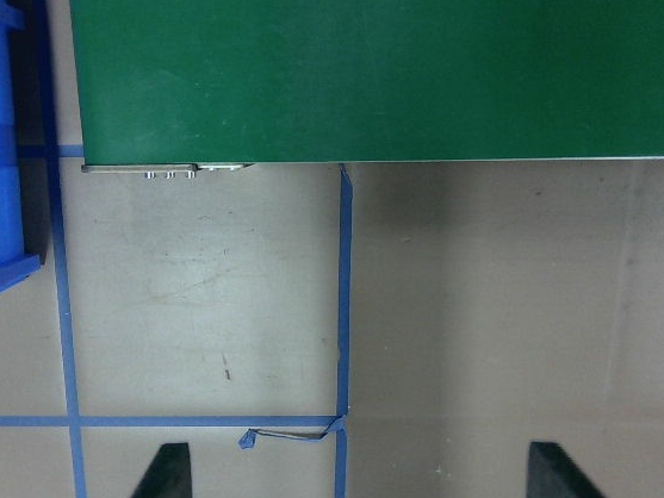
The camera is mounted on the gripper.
Prompt: Which is further into the scene, the point at (332, 342) or the point at (192, 22)?
Response: The point at (332, 342)

Prompt: Camera distance of the point at (439, 247)? Round it.
Response: 0.47 m

Prompt: What's the distance from my viewpoint to the point at (537, 13)? Round it.
Response: 0.37 m

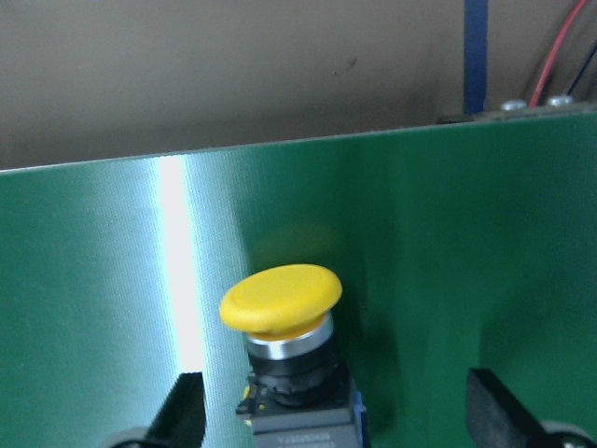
Prompt: Which is further into the scene, the point at (494, 46) or the point at (471, 374)?
Response: The point at (494, 46)

Prompt: Camera distance of the point at (525, 203)? Round it.
Response: 0.14 m

Prompt: What's the distance from my viewpoint to the point at (39, 233)? Round it.
Response: 0.16 m

